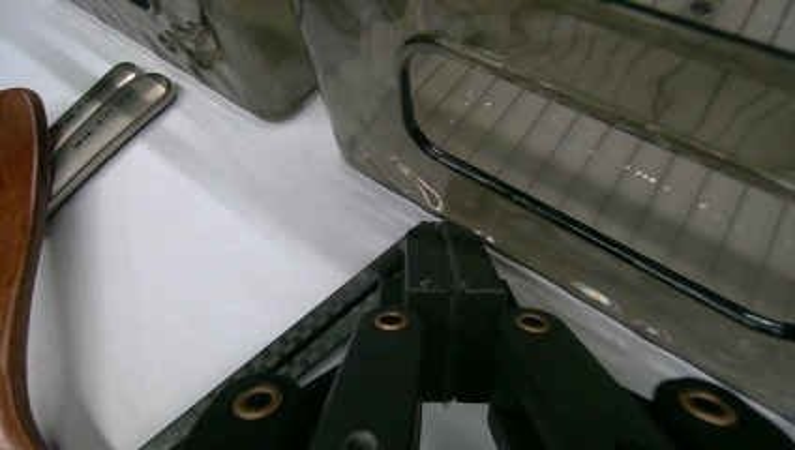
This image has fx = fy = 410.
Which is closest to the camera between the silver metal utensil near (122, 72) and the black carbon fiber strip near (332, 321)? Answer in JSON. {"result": "black carbon fiber strip"}
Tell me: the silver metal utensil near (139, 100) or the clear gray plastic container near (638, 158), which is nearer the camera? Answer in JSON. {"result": "clear gray plastic container"}
